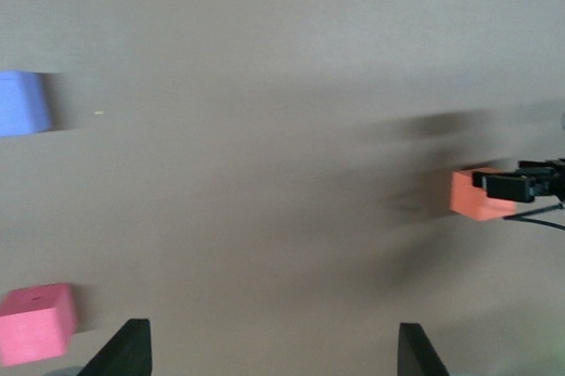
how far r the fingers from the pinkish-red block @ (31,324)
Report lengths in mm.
399 millimeters

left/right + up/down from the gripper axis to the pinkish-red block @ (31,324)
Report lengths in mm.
left by 276 millimeters / down by 107 millimeters

